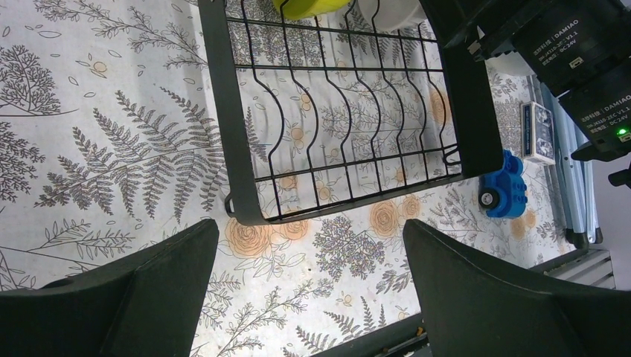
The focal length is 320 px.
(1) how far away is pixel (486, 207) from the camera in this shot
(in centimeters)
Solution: Approximately 41.6cm
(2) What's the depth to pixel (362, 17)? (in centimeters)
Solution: Approximately 35.2cm
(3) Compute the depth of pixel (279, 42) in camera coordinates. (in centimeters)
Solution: Approximately 29.5cm
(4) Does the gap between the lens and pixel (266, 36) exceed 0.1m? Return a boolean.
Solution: True
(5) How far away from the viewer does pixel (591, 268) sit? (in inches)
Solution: Approximately 22.6in
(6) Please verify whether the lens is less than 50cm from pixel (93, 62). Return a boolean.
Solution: True
